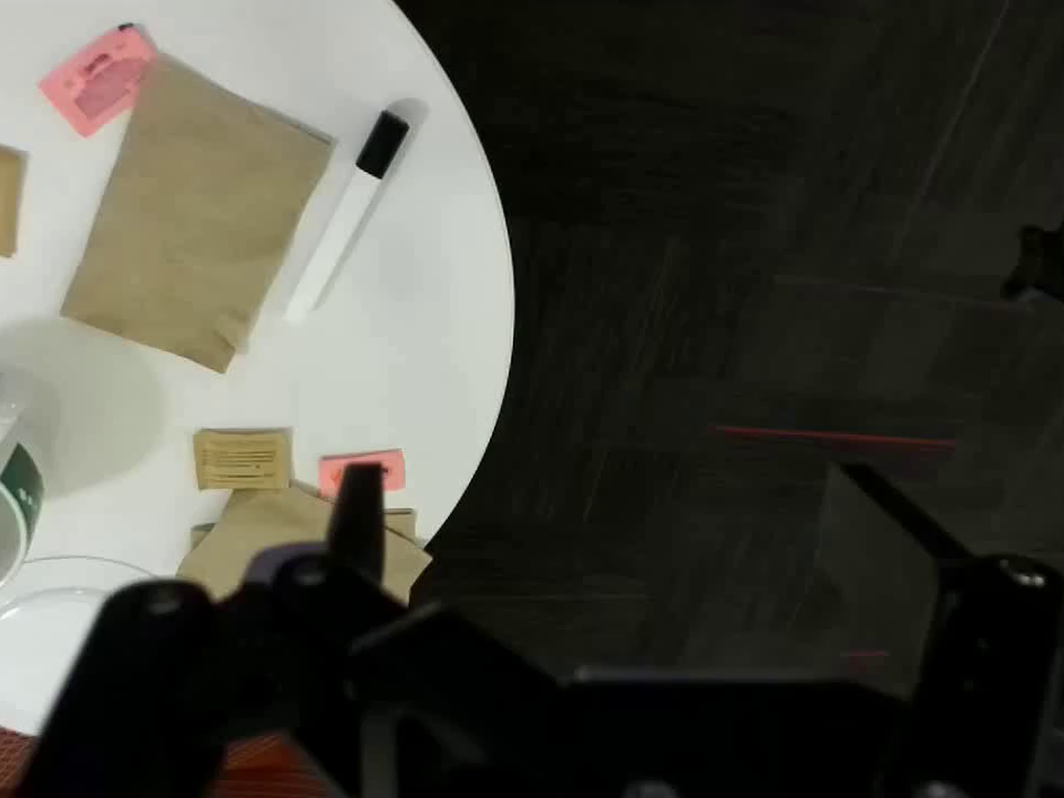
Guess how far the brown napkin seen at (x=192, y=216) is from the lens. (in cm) 48.3
